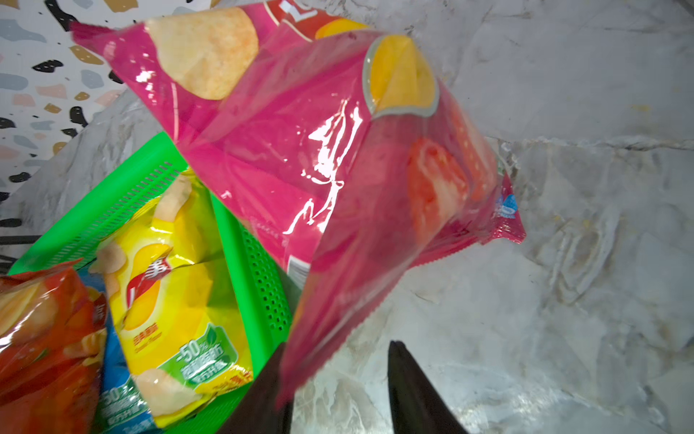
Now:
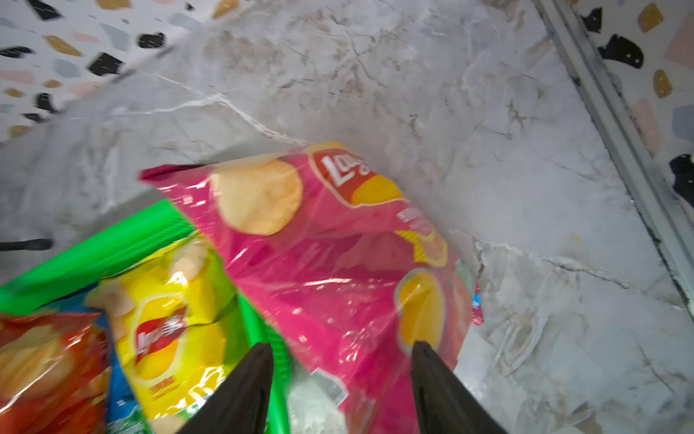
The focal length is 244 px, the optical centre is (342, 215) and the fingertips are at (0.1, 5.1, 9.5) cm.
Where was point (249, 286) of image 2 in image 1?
[201, 156]
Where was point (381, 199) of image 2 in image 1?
[346, 30]
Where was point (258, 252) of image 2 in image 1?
[207, 116]
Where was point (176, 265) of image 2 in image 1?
[159, 205]
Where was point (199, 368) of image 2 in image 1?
[182, 312]
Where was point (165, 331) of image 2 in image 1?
[148, 275]
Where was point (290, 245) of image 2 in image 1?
[242, 99]
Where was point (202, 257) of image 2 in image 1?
[186, 193]
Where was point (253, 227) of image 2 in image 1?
[203, 89]
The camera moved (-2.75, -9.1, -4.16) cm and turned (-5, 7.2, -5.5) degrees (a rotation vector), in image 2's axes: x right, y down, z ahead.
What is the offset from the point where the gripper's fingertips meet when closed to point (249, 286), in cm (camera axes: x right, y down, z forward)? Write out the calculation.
Same point in image 1: (201, 156)
Lens distortion: small
Corrected for the turn = (201, 156) rotated by (5, -7.2, 5.5) degrees = (160, 110)
Disparity in y = 110 - 286 = -176 px
Pixels from centre = 110 - 215 = -105 px
Depth = (focal length * move down - pixels from centre * move ahead) / disparity = (244 * (-9.1) - (-105) * (-4.16)) / (-176) = (-2220.4 - 436.8) / (-176) = -2657.2 / (-176) = 15.1 cm
Right of the camera ≈ -5.8 cm
Down from the camera ≈ 4.1 cm
Offset = (right, down, depth) - fingertips = (-5.8, 4.1, 15.1) - (0.1, 5.1, 9.5) = (-5.9, -1.0, 5.6) cm
Between the fingers? no
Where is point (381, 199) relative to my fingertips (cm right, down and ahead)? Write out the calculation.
Same point in image 1: (346, 30)
Lens distortion: small
Corrected for the turn = (346, 30) rotated by (5, -7.2, 5.5) degrees = (335, -6)
Disparity in y = -6 - 199 = -205 px
Pixels from centre = -6 - 215 = -221 px
Depth = (focal length * move down - pixels from centre * move ahead) / disparity = (244 * (-9.1) - (-221) * (-4.16)) / (-205) = (-2220.4 - 919.36) / (-205) = -3139.76 / (-205) = 15.3 cm
Right of the camera = (x - centre x) * depth / focal length = (381 - 342) * 15.3 / 244 = 2.4 cm
Down from the camera = (y - centre y) * depth / focal length = (199 - 215) * 15.3 / 244 = -1.0 cm
Offset = (right, down, depth) - fingertips = (2.4, -1.0, 15.3) - (0.1, 5.1, 9.5) = (2.3, -6.1, 5.8) cm
Between the fingers? no
